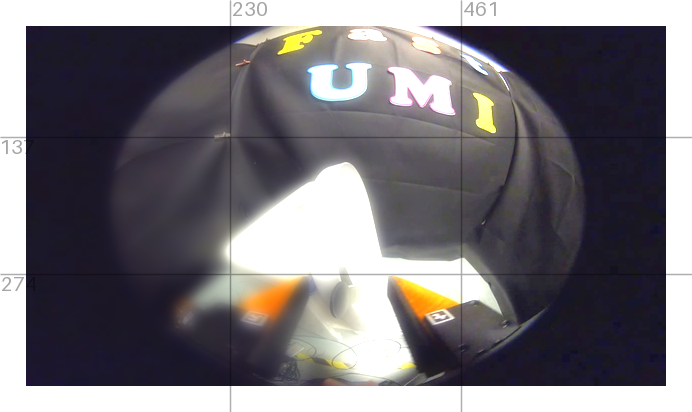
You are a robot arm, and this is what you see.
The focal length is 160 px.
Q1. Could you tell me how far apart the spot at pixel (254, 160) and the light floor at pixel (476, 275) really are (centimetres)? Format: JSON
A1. {"result_cm": 173.2}

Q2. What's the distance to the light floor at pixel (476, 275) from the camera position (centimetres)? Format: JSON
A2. {"result_cm": 79.2}

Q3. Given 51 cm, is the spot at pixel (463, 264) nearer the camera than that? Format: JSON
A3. {"result": false}

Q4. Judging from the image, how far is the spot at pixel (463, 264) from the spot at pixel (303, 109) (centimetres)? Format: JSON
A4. {"result_cm": 157.7}

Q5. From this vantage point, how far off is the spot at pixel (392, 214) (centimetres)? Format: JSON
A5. {"result_cm": 95.0}

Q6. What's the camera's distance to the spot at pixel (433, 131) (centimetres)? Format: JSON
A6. {"result_cm": 64.3}

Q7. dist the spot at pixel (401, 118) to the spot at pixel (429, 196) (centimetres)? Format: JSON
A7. {"result_cm": 51.3}

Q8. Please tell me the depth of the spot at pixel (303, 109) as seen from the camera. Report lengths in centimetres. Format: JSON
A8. {"result_cm": 63.7}

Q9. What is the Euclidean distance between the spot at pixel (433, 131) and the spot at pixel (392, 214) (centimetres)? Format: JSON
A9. {"result_cm": 59.8}

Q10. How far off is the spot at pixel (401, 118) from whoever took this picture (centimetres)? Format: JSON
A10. {"result_cm": 63.4}

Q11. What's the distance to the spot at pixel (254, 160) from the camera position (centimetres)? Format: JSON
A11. {"result_cm": 78.2}

